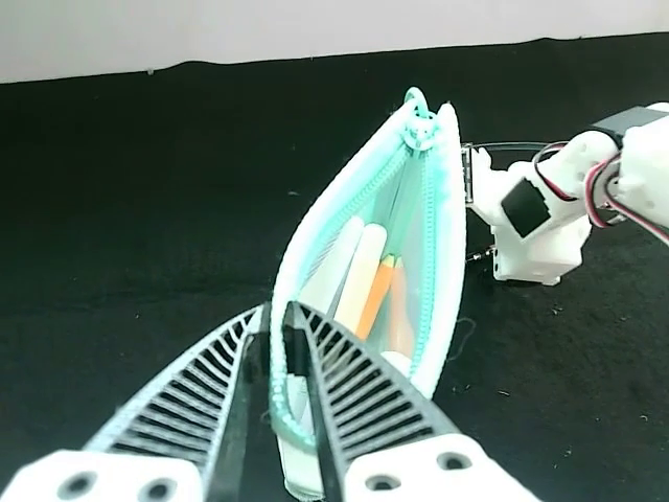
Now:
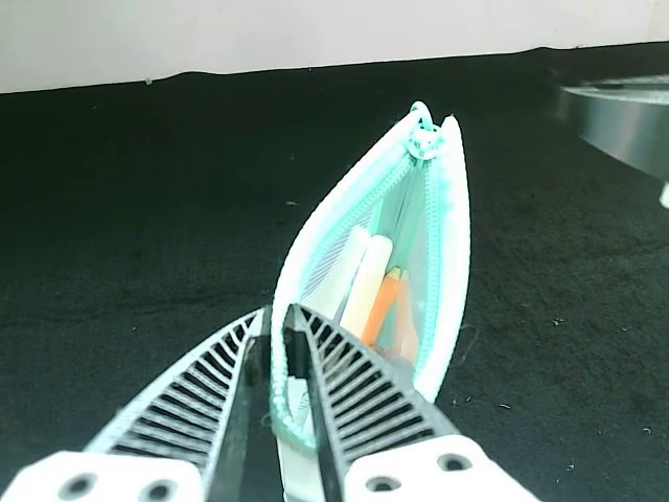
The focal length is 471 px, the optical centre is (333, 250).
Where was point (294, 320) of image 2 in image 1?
moved
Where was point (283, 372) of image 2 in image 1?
moved
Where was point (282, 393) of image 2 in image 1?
moved
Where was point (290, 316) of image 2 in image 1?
moved
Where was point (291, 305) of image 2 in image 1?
moved
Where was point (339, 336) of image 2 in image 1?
moved
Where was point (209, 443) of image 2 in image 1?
on the gripper
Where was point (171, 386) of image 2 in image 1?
on the gripper
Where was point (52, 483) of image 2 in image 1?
on the gripper
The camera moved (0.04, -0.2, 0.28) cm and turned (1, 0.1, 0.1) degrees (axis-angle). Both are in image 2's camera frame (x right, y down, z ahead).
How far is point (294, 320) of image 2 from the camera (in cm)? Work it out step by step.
In image 1: it moved, so can't triangulate
Depth ≈ 12.6 cm
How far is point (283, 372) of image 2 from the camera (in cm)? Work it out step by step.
In image 1: it moved, so can't triangulate
Depth ≈ 13.0 cm
